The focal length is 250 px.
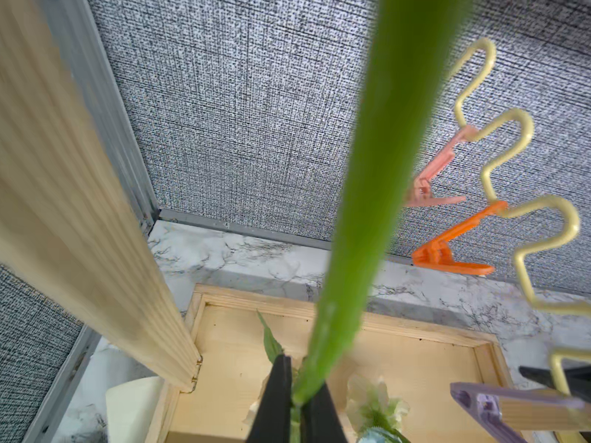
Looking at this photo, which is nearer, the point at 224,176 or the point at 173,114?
the point at 173,114

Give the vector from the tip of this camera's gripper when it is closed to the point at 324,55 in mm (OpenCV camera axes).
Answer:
(39, -251, 227)

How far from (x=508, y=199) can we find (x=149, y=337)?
0.597m

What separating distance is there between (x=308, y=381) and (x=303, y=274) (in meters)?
0.442

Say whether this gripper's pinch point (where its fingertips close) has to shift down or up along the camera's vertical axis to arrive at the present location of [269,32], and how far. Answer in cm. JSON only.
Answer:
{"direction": "up", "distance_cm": 26.6}

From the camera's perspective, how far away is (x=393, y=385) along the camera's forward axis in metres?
0.425

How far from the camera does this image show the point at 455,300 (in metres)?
0.554

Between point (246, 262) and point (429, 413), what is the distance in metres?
0.401

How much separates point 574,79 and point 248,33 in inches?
16.17

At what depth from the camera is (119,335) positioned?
13.9 cm

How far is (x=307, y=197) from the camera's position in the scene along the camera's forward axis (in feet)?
1.664

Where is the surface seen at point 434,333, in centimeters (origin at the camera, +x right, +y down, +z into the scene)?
(25.5, 19.2, 45.4)

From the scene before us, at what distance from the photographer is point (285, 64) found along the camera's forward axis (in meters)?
0.330

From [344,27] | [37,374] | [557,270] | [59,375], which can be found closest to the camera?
[344,27]

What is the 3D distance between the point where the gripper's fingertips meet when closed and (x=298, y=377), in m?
0.020

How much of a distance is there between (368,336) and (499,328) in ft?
1.036

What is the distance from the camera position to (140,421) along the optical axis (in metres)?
0.314

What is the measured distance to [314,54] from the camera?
32.1cm

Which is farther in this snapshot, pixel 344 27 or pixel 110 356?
pixel 110 356

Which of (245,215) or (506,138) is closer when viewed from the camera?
(506,138)

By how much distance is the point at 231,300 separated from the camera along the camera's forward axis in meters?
0.411

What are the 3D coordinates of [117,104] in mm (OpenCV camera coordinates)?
(-260, -160, 360)

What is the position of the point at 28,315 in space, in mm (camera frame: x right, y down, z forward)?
(-374, 123, 337)

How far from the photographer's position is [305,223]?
1.829 feet

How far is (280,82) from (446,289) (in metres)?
0.535

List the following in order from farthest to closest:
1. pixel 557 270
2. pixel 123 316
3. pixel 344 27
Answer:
pixel 557 270, pixel 344 27, pixel 123 316

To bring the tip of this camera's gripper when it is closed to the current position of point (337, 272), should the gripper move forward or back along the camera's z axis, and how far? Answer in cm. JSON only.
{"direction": "back", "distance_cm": 3.3}
